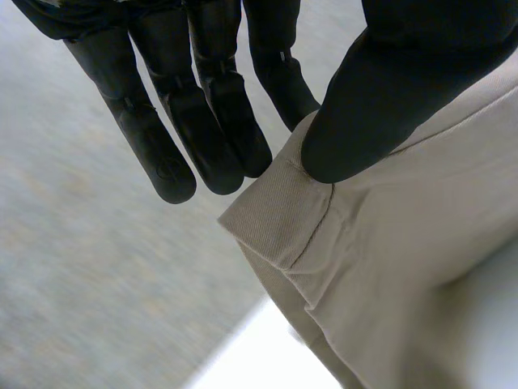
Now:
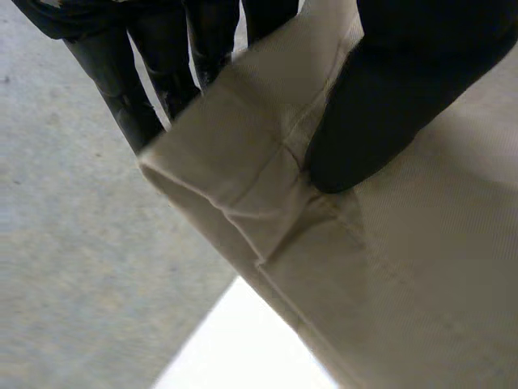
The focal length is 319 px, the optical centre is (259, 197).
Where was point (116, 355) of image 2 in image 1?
[153, 356]
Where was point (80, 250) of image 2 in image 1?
[133, 258]
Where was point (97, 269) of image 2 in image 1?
[145, 277]
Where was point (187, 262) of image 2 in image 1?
[222, 278]
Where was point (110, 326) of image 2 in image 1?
[151, 329]
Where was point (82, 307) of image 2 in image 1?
[129, 309]
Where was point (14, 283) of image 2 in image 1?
[77, 282]
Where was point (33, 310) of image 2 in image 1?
[89, 308]
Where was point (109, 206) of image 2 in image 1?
[161, 222]
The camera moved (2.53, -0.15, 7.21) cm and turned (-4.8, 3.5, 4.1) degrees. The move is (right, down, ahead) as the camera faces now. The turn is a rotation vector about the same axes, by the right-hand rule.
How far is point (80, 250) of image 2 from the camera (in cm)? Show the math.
In image 1: (133, 258)
Lens distortion: small
Without the rotation = (133, 258) rotated by (4.8, -3.5, -4.1) degrees = (116, 242)
Disparity in x = 116 - 80 = 36 px
Pixels from centre = 116 - 259 = -143 px
Depth = (focal length * move right - pixels from centre * move ahead) / disparity = (319 * 2.53 - (-143) * 7.21) / 36 = (807.07 - (-1031.03)) / 36 = 1838.1 / 36 = 51.1 cm
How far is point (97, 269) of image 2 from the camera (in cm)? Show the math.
In image 1: (145, 277)
Lens distortion: small
Without the rotation = (145, 277) rotated by (4.8, -3.5, -4.1) degrees = (130, 259)
Disparity in x = 130 - 97 = 33 px
Pixels from centre = 130 - 259 = -129 px
Depth = (focal length * move right - pixels from centre * move ahead) / disparity = (319 * 2.53 - (-129) * 7.21) / 33 = (807.07 - (-930.09)) / 33 = 1737.16 / 33 = 52.6 cm
